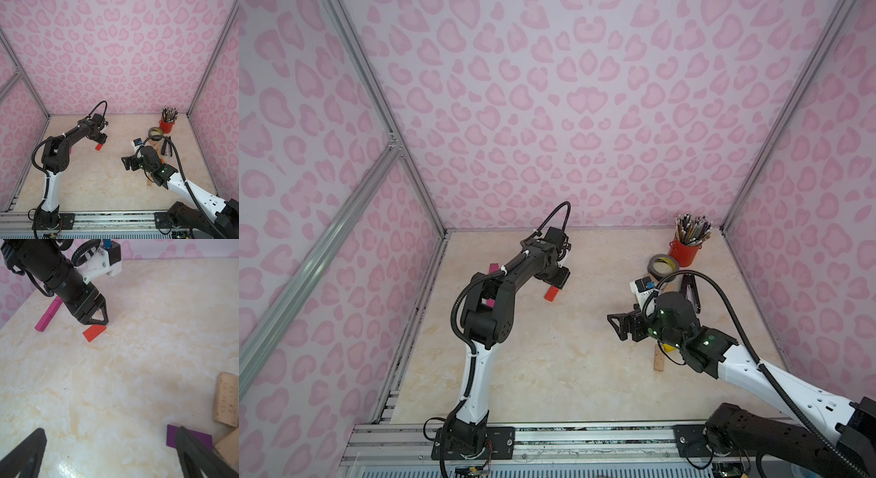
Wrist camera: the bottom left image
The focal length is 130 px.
Getting the TCP in line with the purple block located at (x=170, y=436) takes 0.097 meters to the right and 0.107 meters down.
The along-axis distance from the fingertips to the purple block located at (x=170, y=436) works out to 0.076 meters.
